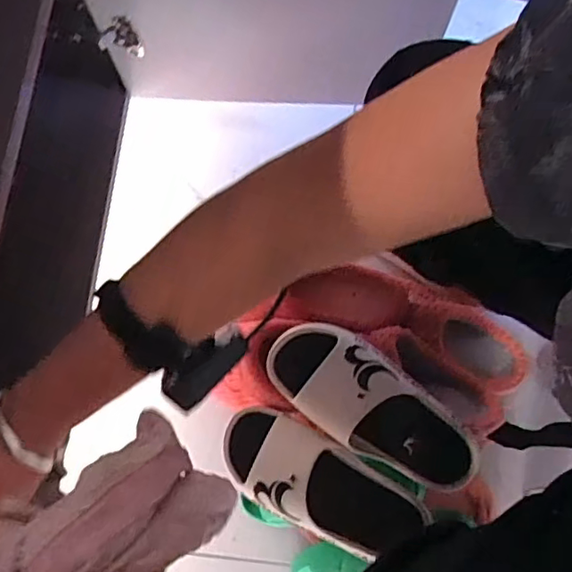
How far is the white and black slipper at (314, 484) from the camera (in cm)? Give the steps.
Opposite edges: (229, 422), (421, 530)
Real size across the view ≈ 24.9 cm
Size in pixels = √((421 − 229)² + (530 − 422)²) = 220 px
Focal length ≈ 570 px
Depth = focal length × real size / size in pixels = 570 × 24.9 / 220 = 64.5 cm
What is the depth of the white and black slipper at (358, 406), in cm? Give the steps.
Opposite edges: (280, 335), (465, 483)
Real size across the view ≈ 26.1 cm
Size in pixels = √((465 − 280)² + (483 − 335)²) = 237 px
Depth = focal length × real size / size in pixels = 570 × 26.1 / 237 = 62.8 cm
